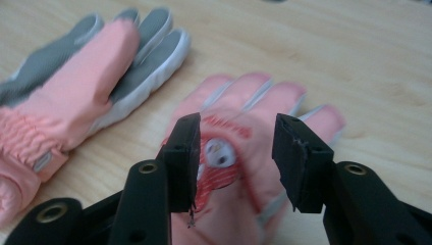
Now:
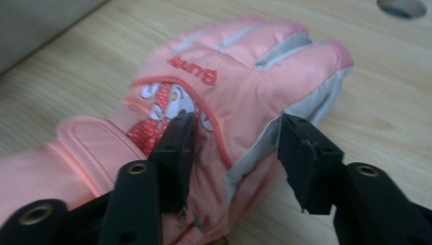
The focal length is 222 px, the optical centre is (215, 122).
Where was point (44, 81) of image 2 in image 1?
out of view
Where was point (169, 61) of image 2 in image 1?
moved
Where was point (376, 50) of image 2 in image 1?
[243, 24]
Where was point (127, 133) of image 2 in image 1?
out of view
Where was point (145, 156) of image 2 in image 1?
on the gripper
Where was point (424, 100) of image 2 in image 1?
[269, 61]
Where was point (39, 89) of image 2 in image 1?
out of view
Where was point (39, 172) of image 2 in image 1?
out of view
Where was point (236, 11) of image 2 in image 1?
out of view
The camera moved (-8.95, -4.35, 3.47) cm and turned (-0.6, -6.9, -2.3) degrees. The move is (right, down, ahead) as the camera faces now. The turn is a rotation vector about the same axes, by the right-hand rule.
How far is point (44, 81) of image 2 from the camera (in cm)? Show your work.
In image 1: out of view, so can't triangulate
Depth by eye ≈ 21.1 cm
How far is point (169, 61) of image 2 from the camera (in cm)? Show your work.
In image 1: it moved, so can't triangulate
Depth by eye ≈ 10.2 cm
